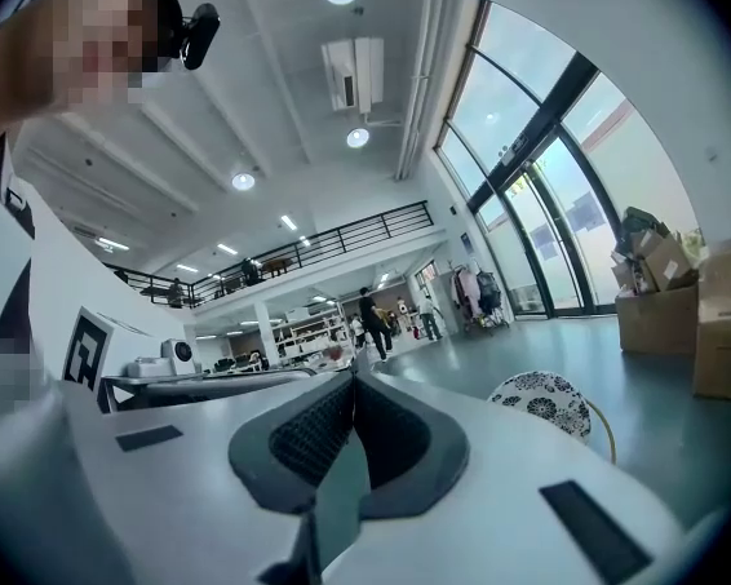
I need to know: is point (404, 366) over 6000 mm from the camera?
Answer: no
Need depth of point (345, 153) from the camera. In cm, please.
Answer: 486.7 cm
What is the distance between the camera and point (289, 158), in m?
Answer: 4.563 m
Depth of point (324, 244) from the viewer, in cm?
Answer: 513.4 cm
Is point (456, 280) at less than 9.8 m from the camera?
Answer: yes
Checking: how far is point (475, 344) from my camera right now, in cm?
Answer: 330.6 cm
